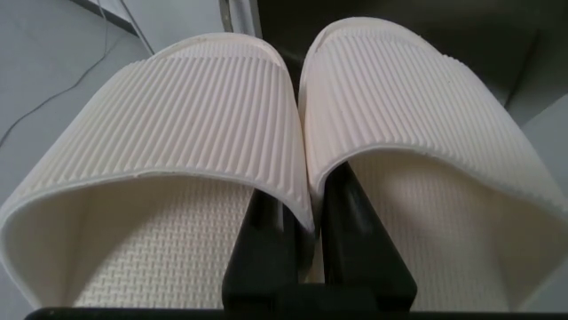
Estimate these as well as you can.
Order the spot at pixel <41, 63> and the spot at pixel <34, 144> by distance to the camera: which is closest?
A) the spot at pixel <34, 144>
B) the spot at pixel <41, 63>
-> A
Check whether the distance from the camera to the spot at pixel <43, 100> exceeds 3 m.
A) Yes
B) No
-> B
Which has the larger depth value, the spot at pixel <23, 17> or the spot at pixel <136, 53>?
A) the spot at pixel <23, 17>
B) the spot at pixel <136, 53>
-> A
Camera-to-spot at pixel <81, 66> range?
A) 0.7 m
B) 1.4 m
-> B
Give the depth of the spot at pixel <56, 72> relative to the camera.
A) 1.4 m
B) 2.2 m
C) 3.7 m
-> A
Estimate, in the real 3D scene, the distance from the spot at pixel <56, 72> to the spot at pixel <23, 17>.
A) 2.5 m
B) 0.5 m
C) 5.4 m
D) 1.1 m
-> B
